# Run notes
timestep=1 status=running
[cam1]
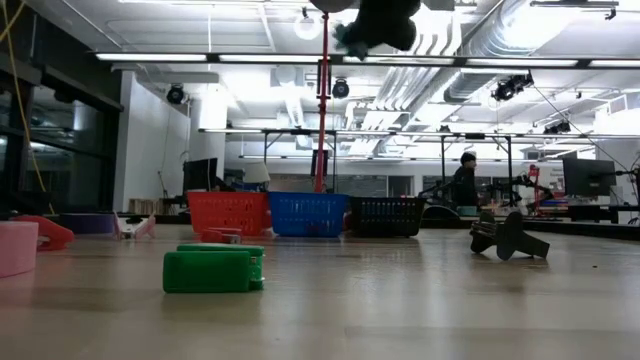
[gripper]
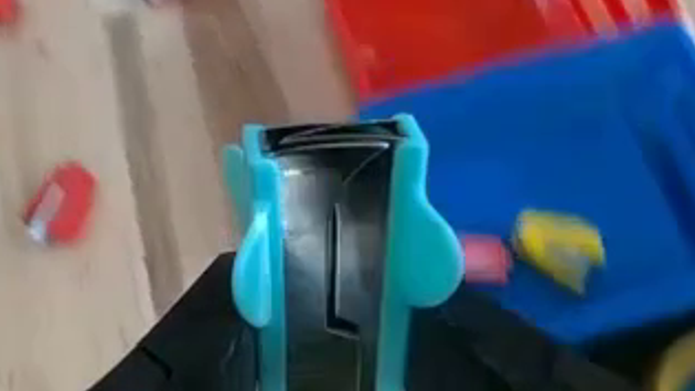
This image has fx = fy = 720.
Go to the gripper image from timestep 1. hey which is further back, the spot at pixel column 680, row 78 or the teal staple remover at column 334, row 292 the spot at pixel column 680, row 78
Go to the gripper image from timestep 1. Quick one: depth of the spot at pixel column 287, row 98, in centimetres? approx. 37.5 centimeters
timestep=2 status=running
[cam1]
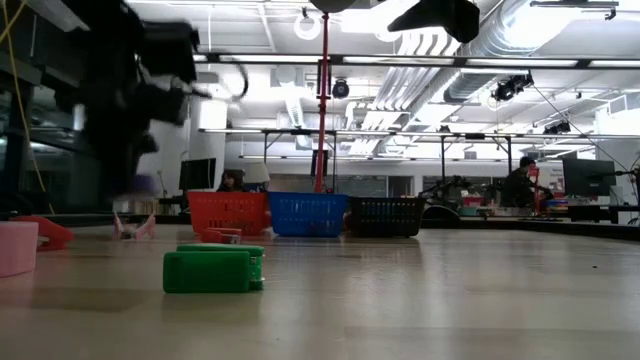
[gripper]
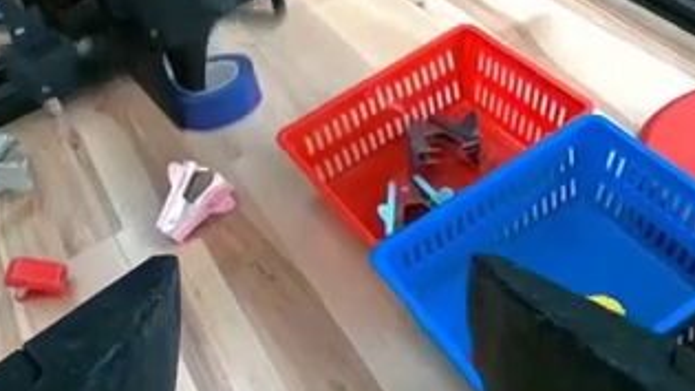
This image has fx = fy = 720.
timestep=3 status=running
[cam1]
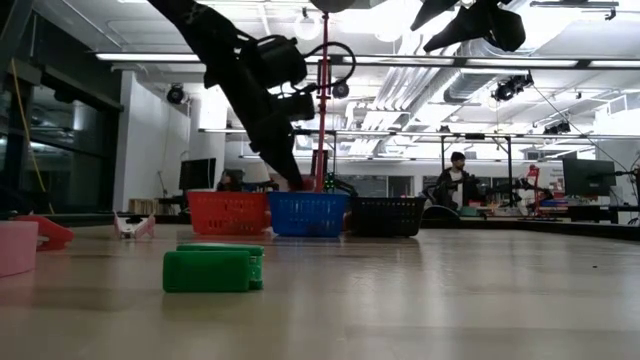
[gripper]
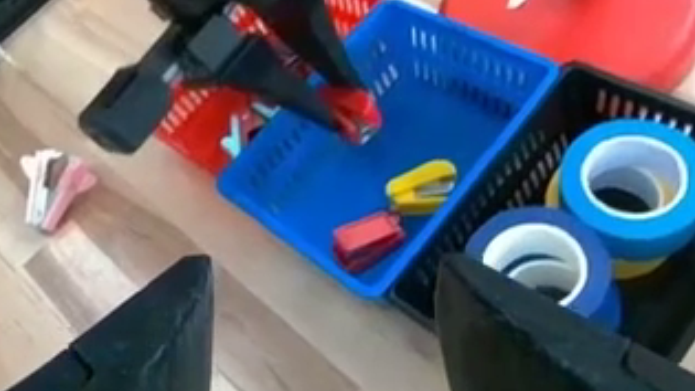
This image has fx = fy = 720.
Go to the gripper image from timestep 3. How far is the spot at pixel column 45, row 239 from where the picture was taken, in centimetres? approx. 47.1 centimeters
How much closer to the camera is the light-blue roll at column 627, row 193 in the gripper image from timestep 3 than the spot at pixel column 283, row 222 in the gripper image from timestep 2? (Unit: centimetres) 12.3 centimeters
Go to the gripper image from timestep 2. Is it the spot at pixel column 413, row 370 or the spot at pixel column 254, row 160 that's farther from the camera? the spot at pixel column 254, row 160
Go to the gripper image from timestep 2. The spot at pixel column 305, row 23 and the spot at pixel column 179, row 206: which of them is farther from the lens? the spot at pixel column 305, row 23
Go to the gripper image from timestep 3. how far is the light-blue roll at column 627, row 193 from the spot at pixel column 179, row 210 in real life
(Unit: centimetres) approx. 26.1 centimeters
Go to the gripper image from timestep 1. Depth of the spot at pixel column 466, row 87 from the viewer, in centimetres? approx. 31.8 centimeters
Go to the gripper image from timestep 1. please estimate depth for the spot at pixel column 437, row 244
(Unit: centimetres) approx. 9.2 centimeters
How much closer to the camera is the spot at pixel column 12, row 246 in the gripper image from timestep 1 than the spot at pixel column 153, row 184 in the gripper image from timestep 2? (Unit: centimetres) 17.6 centimeters
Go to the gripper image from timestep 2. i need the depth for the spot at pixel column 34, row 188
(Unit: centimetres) approx. 53.9 centimeters
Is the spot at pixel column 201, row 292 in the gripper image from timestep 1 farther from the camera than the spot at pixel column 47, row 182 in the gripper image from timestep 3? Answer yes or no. no
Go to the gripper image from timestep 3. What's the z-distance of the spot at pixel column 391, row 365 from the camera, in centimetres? approx. 36.9 centimeters
